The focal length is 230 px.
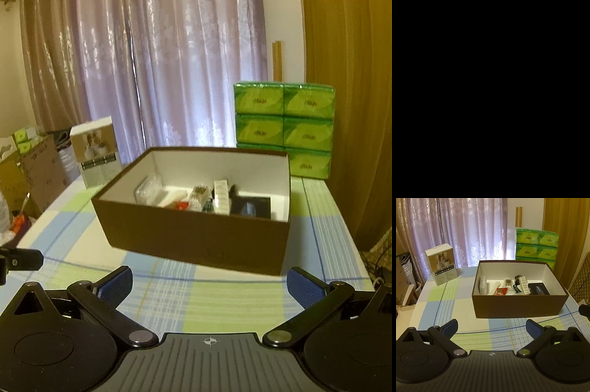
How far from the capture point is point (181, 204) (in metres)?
0.527

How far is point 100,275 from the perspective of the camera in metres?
0.405

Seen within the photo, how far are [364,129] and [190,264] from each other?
671 millimetres

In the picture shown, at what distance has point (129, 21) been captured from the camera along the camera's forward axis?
1172 millimetres

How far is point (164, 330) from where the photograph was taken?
30.2cm

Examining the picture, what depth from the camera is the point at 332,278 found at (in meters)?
0.330

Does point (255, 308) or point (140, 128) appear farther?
point (140, 128)

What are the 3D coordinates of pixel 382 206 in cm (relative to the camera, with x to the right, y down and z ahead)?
(74.1, 2.9, 72.5)

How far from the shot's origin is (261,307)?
0.315 m

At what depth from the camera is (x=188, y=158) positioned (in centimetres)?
57.4

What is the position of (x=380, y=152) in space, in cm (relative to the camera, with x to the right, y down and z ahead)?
(62.6, -16.4, 62.0)

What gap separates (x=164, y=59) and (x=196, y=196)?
1205 millimetres

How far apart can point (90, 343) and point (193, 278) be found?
0.349m

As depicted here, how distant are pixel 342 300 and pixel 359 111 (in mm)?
739

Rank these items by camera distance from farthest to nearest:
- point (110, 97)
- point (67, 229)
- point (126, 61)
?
point (110, 97) → point (126, 61) → point (67, 229)

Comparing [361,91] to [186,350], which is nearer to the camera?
[186,350]

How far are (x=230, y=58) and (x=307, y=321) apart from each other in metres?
1.493

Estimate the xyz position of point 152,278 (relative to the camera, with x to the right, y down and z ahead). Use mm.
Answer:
(-77, 142, 390)

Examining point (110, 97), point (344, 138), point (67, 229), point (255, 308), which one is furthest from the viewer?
point (110, 97)

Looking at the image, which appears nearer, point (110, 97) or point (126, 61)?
point (126, 61)

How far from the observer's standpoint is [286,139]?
57.4cm

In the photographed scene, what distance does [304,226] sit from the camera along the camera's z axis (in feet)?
1.478

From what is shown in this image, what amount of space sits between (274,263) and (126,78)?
4.895 feet
